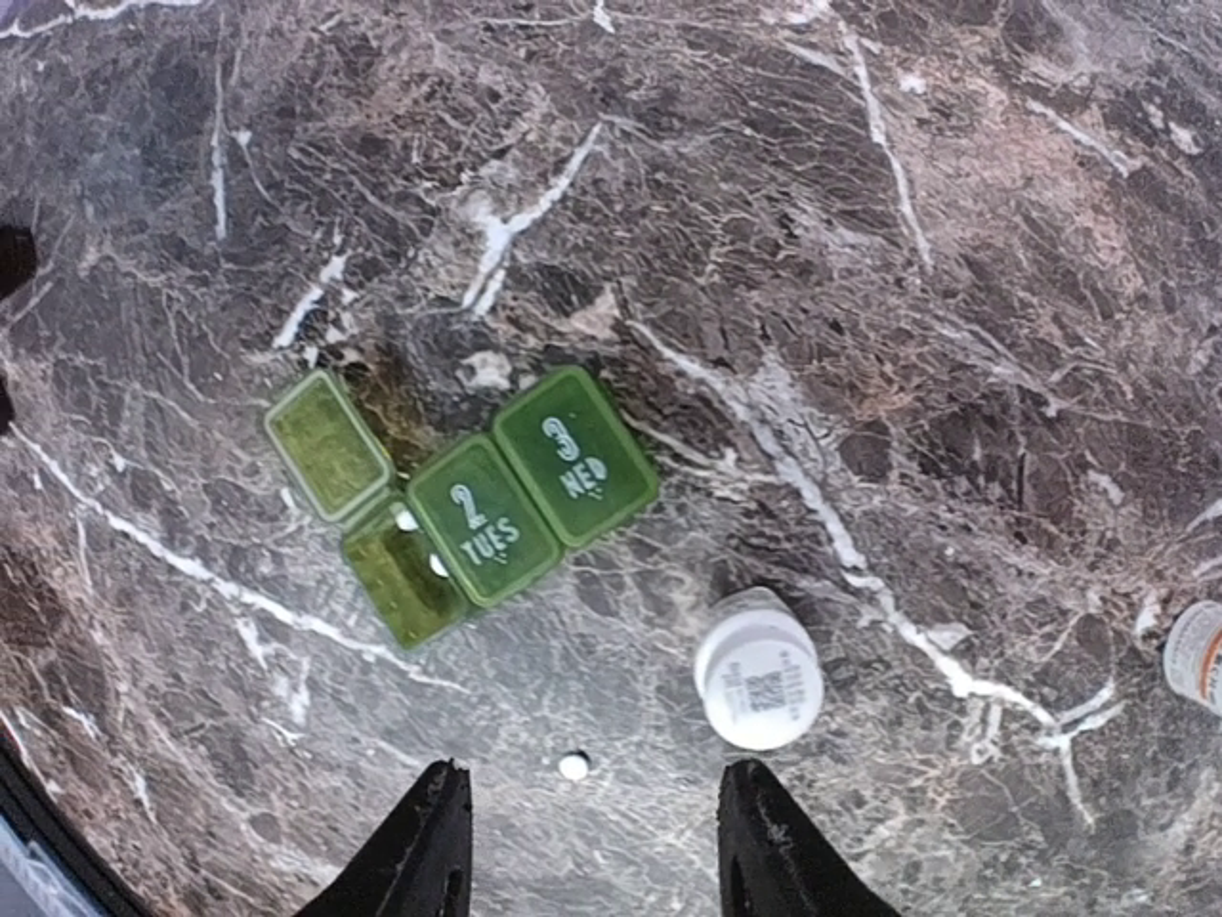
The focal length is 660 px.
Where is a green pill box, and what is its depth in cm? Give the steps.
Position in the image: (562, 434)
Opposite edges: (531, 389), (620, 523)
Apparent size = √((620 − 531)² + (523 − 389)²) = 161 px
Physical size ≈ 4.0 cm
Distance = focal length × physical size / apparent size = 660 × 4.0 / 161 = 16.4 cm
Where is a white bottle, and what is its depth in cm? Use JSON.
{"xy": [757, 660], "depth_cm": 12.9}
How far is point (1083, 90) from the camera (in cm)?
15.2
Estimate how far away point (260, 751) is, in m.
0.210
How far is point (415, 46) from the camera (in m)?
0.193
